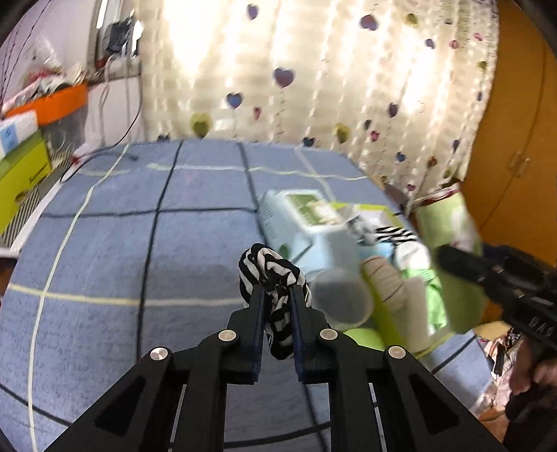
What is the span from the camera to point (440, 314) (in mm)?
242

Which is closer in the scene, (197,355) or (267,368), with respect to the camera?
(197,355)

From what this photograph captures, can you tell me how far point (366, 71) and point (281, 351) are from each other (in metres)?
0.771

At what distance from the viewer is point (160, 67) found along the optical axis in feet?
1.343

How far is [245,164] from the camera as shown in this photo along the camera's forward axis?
0.494m

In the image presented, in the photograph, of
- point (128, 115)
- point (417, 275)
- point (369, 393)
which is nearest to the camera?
point (369, 393)

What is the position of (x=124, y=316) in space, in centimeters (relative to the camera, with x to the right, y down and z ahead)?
(-16.9, 9.8, 18.7)

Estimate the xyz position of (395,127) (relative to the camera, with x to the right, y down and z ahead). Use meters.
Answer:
(0.494, -0.420, 0.781)

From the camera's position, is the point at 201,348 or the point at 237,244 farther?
the point at 237,244

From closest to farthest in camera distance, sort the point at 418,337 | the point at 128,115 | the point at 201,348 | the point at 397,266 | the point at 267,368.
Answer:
1. the point at 201,348
2. the point at 267,368
3. the point at 418,337
4. the point at 397,266
5. the point at 128,115

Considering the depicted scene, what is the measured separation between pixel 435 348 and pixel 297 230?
27.0cm

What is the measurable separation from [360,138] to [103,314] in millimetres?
838

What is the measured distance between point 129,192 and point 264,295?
36.5 centimetres

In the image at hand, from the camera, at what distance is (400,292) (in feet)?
0.790

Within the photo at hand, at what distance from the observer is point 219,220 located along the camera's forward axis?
1.089 feet

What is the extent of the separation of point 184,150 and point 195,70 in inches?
8.90

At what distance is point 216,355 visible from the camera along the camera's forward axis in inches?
2.55

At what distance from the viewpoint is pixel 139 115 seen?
1.578ft

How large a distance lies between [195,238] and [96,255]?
0.152m

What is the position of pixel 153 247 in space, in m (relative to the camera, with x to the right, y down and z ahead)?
(-0.169, 0.028, 0.267)

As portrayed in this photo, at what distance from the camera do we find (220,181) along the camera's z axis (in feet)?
1.373

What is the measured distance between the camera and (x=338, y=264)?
0.840ft

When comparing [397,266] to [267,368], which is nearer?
[267,368]
